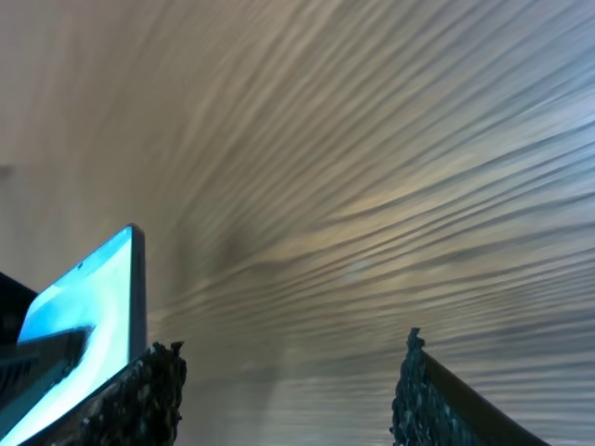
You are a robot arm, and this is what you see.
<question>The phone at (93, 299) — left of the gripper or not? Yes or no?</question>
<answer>yes</answer>
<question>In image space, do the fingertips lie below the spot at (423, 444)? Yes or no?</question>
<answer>no</answer>
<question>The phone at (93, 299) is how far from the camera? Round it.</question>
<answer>0.18 m</answer>
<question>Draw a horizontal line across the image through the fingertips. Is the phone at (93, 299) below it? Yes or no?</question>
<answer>no</answer>
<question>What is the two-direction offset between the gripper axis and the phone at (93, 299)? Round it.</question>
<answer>0.09 m left / 0.04 m down</answer>
